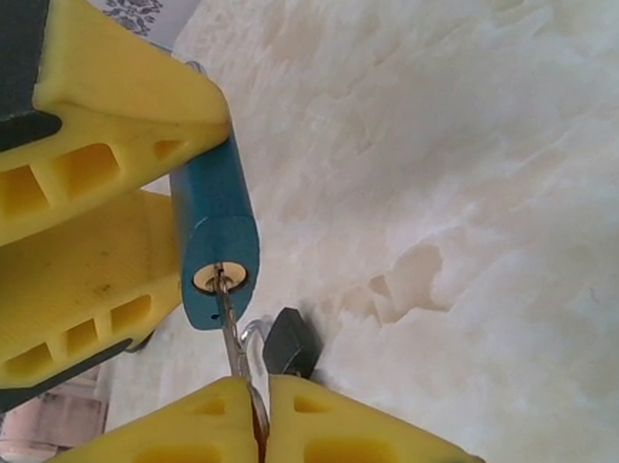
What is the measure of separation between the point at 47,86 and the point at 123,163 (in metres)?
0.02

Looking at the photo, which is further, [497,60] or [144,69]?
[497,60]

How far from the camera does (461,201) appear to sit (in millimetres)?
202

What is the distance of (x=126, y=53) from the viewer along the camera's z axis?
9.7cm

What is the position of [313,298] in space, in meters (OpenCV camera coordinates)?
(0.001, 0.031, 0.270)

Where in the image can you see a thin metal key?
(236, 339)

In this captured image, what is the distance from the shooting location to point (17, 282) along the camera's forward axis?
120 millimetres

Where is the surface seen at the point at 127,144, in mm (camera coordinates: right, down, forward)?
(-31, -15, 93)

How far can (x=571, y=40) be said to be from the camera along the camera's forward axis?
0.584 ft

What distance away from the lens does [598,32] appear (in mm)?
170

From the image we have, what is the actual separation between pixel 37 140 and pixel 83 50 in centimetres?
1.9

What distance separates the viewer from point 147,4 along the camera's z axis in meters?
0.72

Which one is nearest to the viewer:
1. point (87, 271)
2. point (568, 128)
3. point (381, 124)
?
point (87, 271)

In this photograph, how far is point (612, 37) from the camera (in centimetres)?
16.6

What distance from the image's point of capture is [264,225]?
0.34 m

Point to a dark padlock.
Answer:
[290, 342]

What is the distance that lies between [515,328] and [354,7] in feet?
0.69

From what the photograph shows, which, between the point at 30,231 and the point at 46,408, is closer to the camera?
the point at 30,231

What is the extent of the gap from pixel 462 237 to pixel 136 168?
129 mm
